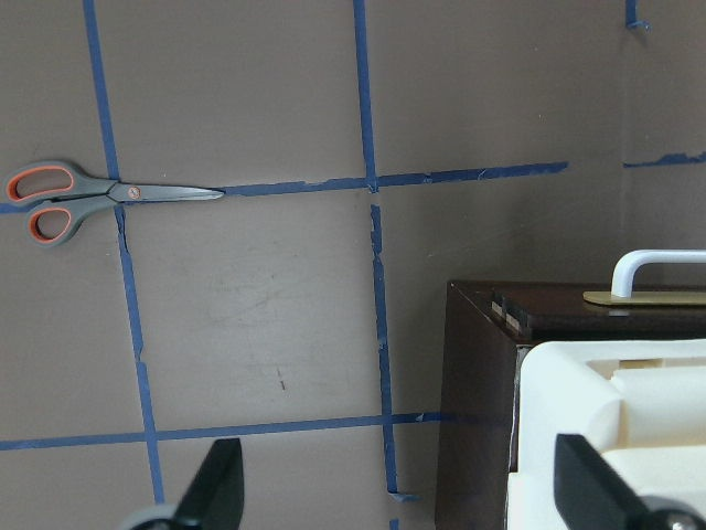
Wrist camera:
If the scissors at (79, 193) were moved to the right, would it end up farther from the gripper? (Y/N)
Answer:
N
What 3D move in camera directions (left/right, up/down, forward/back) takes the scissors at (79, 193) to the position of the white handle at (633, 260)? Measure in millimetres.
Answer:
442 millimeters to the right, 64 millimeters down and 147 millimeters back
